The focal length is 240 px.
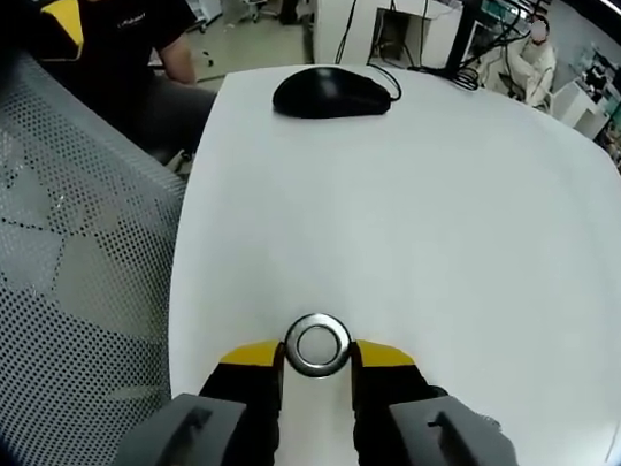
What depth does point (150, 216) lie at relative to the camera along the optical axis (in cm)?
15.4

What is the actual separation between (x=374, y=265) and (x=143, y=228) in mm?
163

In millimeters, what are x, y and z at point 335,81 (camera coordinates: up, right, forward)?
(140, 23, 192)

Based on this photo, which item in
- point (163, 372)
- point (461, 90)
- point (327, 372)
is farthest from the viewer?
point (461, 90)

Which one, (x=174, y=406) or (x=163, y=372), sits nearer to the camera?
(x=174, y=406)

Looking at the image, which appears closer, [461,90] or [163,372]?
[163,372]

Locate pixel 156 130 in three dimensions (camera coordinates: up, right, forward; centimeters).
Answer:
(25.2, -37.5, 47.1)

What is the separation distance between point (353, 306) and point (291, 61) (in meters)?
2.283

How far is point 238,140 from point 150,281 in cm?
13.7

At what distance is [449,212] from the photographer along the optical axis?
0.162m

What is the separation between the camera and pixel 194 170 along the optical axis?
0.182 meters

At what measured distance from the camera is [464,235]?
0.503 ft

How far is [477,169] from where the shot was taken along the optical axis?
183mm

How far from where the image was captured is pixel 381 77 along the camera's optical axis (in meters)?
0.252

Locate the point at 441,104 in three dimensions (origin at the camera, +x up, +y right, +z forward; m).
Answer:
(0.154, 0.155, 0.231)

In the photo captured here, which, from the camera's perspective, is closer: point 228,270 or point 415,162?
point 228,270

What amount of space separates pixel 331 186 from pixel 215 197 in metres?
0.085

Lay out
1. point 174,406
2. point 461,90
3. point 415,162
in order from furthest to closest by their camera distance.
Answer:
point 461,90 → point 415,162 → point 174,406

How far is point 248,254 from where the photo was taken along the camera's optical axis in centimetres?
14.9

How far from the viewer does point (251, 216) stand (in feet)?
0.527

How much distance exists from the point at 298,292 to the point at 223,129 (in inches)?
6.53

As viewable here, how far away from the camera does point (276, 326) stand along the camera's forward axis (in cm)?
12.9

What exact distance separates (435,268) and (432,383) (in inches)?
2.90
